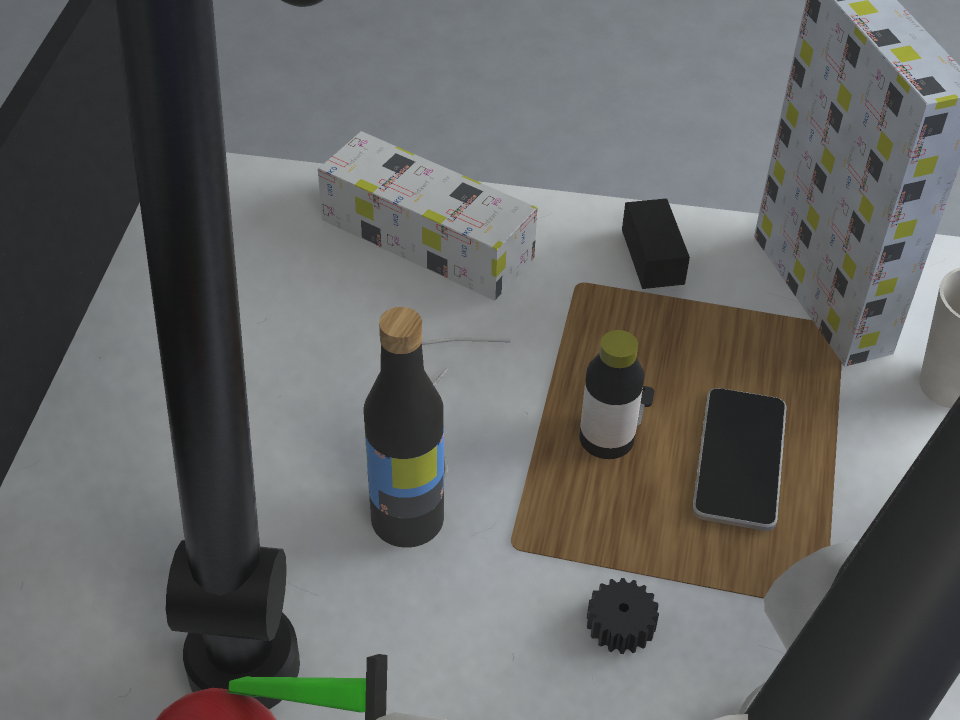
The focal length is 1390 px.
Q: How far away from the viewer does the block at (x=655, y=243) sit? Measure in meters.
A: 1.31
Q: How far apart, point to point, are the spot at (x=281, y=675) and the box at (x=428, y=214)? Measure in meters.
A: 0.47
Q: Checking: how far is the phone at (x=740, y=459) from my camera right now? Measure in meters.
A: 1.17
Q: Along the viewing direction, how far away is the box at (x=428, y=214)? Measure in meters.
A: 1.29
Q: What's the z-distance of the bottle at (x=404, y=437) from the camera? Measure in meters.
A: 1.02
Q: Let me check the distance from the bottle at (x=404, y=437) to the spot at (x=643, y=245). Measure in meters.
A: 0.40
